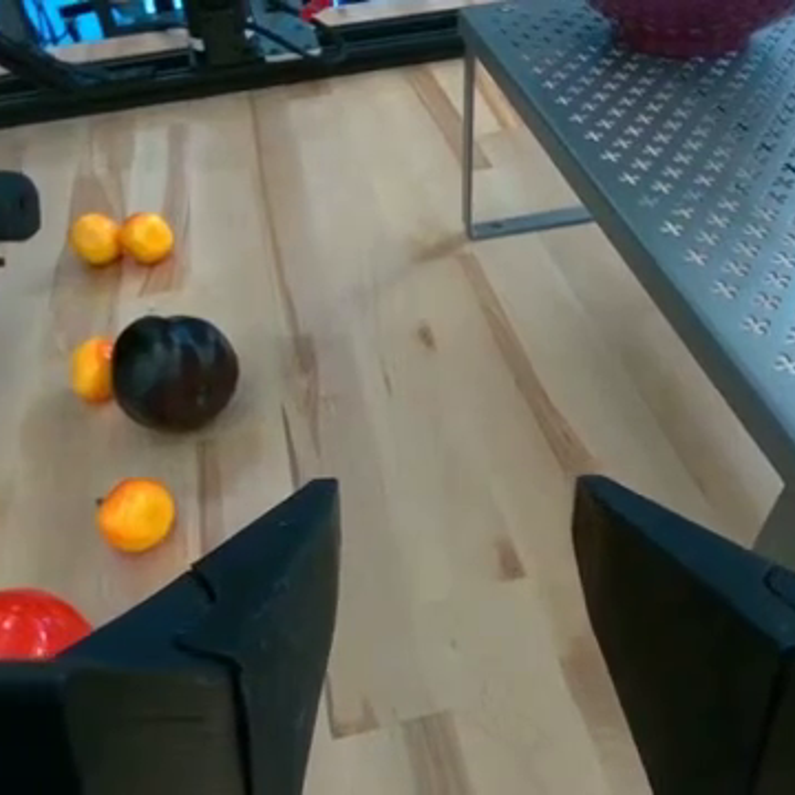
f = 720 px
Q: Pretend the robot grabs the dark ball seen at (175, 356) and brings it to the red ball seen at (18, 626). Does the gripper carry it left or right in the frame? Answer in JSON.
A: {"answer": "left"}
Q: Looking at this image, is the small orange fruit seen at (135, 509) to the left of the gripper? Answer in JSON.
A: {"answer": true}
Q: The dark ball seen at (175, 356) stays where it is. Does the red ball seen at (18, 626) need to move up or down in the image to get there? Answer in JSON.
A: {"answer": "up"}
Q: Picture-wise, does getting the dark ball seen at (175, 356) to the small orange fruit seen at (135, 509) require moving it down or up? Answer in JSON.
A: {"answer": "down"}
